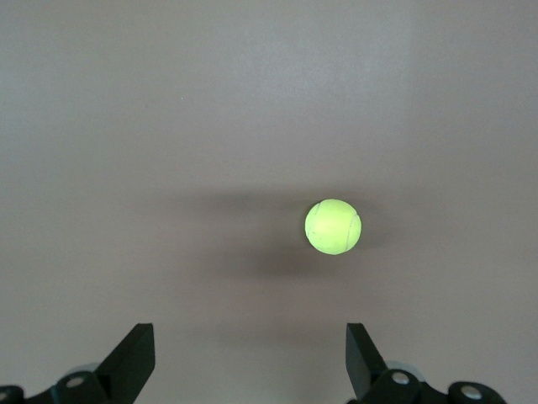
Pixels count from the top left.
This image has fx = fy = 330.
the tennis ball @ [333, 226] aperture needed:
6.5 centimeters
